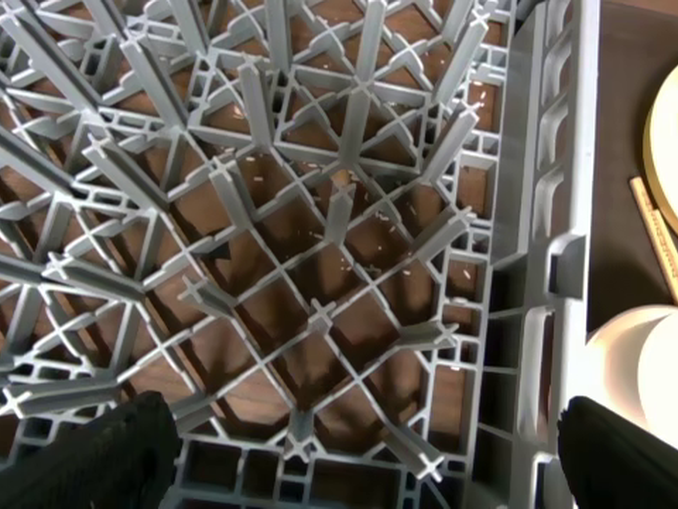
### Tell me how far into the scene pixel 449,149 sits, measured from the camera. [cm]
Roughly 25.1 cm

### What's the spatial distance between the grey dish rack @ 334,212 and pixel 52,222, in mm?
Roughly 169 mm

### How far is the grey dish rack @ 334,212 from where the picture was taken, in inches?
Roughly 8.9 in

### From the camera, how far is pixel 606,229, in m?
Roughly 0.303 m

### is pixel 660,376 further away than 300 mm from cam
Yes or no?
No

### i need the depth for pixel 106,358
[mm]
Roughly 267 mm

